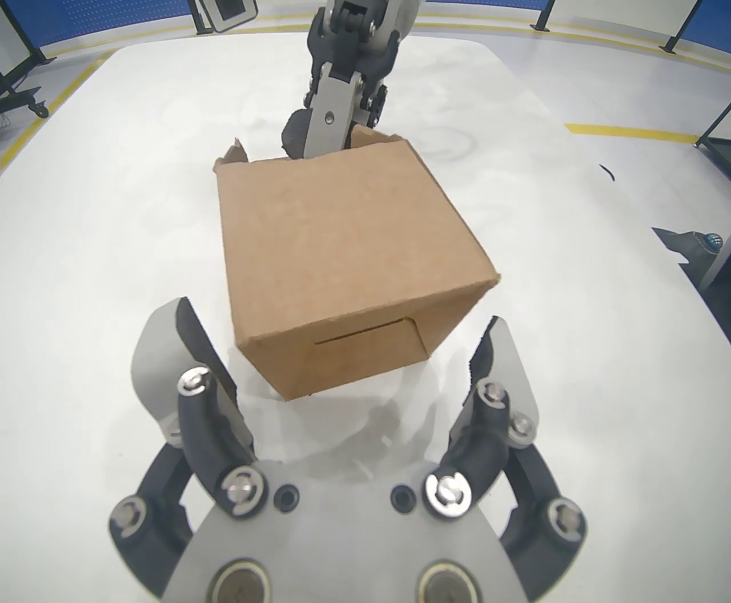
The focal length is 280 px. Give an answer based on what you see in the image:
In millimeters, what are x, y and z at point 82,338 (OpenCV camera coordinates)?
(-156, 19, 151)

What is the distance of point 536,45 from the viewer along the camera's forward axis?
196.6cm

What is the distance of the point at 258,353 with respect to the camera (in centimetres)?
7.6

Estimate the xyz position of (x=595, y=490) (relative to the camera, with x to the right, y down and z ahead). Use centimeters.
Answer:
(11.7, 8.7, 11.9)

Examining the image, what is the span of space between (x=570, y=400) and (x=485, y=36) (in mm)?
3082

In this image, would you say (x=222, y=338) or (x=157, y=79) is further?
(x=157, y=79)

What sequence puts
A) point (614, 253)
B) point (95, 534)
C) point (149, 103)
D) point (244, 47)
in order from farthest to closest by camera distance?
point (244, 47) > point (149, 103) > point (614, 253) > point (95, 534)

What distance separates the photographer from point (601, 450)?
12.8cm

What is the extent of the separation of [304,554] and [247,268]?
6.7 cm

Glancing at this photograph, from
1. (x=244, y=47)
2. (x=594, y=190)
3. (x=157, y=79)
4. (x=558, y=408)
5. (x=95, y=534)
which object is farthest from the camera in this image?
(x=244, y=47)

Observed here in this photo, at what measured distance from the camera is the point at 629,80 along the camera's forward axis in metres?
1.721

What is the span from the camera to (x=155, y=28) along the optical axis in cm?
205.8

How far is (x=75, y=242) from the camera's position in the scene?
0.187 metres

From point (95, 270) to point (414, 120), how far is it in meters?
0.315

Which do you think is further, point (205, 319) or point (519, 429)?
point (205, 319)

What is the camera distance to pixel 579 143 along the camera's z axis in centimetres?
27.6

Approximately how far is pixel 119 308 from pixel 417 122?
0.311 metres

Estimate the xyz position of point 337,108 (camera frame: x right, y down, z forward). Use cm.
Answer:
(-0.7, -10.7, 14.4)

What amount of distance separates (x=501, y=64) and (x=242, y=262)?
0.522 meters

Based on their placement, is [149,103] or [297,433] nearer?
[297,433]

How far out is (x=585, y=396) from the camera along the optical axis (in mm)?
143

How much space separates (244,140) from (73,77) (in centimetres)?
299.1

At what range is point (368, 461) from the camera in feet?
0.412
